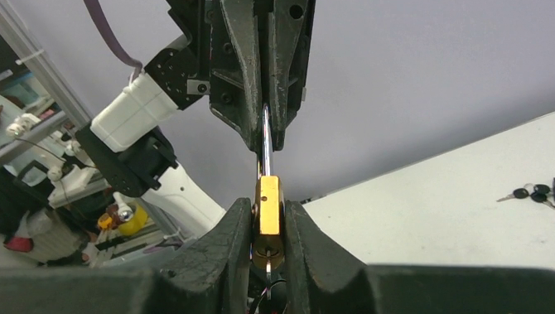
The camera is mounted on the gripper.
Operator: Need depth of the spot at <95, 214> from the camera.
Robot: 144.6 centimeters
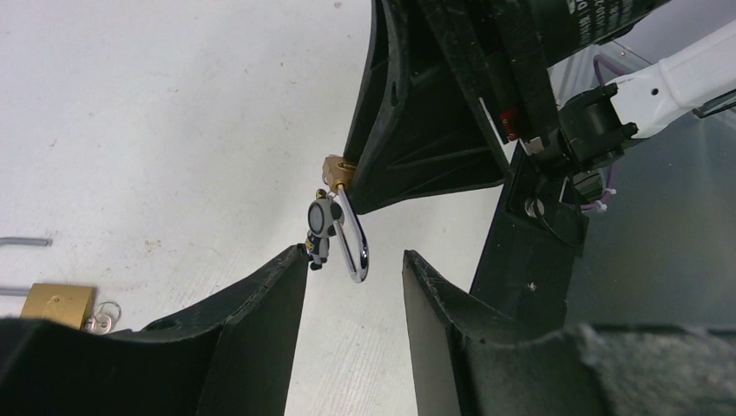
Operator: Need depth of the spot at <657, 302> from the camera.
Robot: 53.0 centimeters
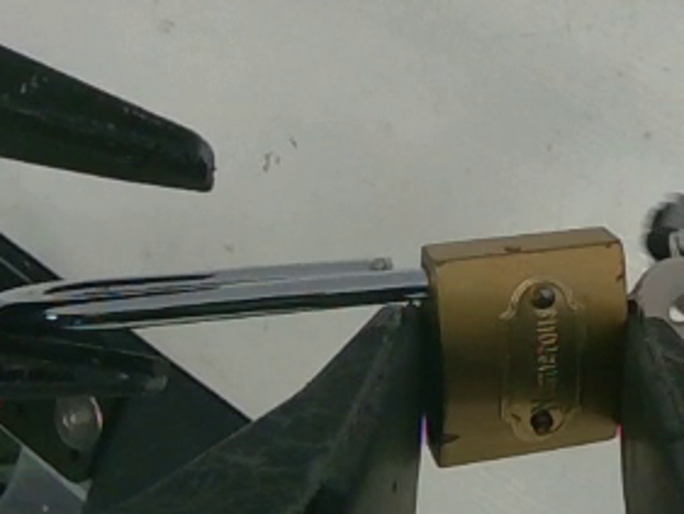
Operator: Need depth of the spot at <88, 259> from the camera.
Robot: 54.0 centimeters
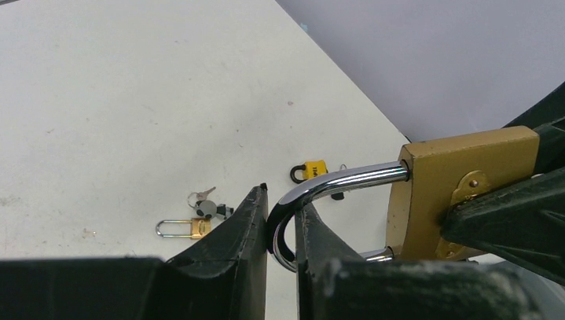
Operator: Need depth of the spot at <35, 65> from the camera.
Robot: 50.0 centimeters
